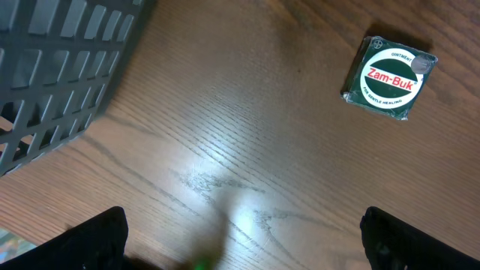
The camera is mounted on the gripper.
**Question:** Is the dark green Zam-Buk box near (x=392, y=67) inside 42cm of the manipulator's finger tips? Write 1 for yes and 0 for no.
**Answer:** 1

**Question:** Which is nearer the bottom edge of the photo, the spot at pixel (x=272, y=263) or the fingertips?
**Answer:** the spot at pixel (x=272, y=263)

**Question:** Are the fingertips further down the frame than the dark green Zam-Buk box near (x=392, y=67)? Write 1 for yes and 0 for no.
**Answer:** 1

